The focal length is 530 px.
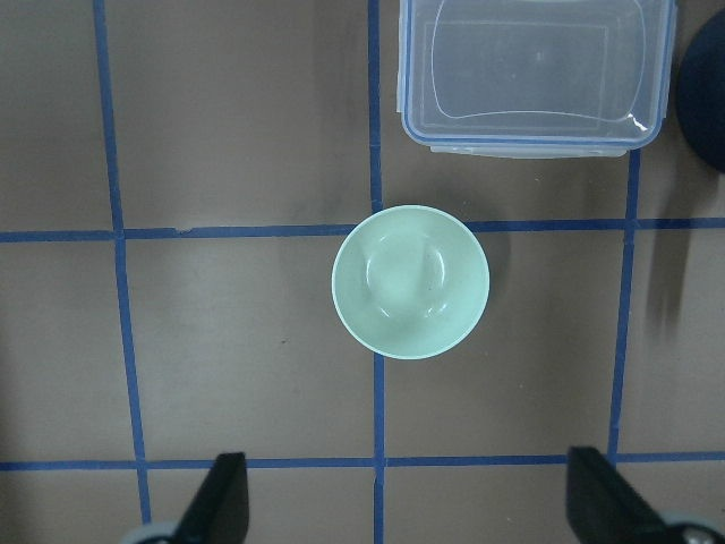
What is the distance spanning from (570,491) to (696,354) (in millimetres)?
456

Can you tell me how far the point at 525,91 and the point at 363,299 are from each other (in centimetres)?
22.4

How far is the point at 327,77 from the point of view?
18.60 inches

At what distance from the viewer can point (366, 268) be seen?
1.613 ft

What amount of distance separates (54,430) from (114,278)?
0.18 m

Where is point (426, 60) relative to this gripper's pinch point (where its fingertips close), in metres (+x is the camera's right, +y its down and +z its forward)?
(0.036, -0.223, 0.252)

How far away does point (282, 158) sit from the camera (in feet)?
1.59

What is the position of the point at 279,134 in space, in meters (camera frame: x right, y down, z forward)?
(-0.078, -0.126, 0.482)

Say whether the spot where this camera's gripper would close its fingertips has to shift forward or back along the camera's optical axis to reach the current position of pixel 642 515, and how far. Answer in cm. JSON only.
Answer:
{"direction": "back", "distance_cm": 4.9}

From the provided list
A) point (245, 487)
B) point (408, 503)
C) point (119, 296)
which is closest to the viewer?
point (245, 487)

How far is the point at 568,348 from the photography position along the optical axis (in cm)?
51.4

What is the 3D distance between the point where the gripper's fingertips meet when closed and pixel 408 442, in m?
0.39

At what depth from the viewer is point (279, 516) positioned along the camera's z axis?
0.55 metres

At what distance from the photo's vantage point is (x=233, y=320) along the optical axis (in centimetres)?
51.3

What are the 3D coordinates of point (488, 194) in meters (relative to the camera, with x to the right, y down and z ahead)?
(0.115, -0.072, 0.489)

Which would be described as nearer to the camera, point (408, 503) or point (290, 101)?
point (290, 101)

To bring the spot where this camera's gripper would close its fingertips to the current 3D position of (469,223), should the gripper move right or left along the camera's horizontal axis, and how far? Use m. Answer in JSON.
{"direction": "right", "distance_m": 0.086}

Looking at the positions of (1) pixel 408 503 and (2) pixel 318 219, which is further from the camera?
(1) pixel 408 503

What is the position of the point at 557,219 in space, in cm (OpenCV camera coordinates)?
(18.0, -4.9, 49.2)

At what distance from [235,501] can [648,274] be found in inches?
18.87

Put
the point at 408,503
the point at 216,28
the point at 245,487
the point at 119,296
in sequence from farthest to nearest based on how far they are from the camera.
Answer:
the point at 408,503 > the point at 119,296 > the point at 216,28 > the point at 245,487

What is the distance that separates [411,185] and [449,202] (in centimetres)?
3.8

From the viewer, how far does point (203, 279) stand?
0.51m

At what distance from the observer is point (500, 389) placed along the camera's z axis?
1.714 ft

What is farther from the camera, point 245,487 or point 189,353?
point 189,353

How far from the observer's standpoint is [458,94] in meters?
0.42

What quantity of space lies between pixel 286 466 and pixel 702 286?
1.462ft
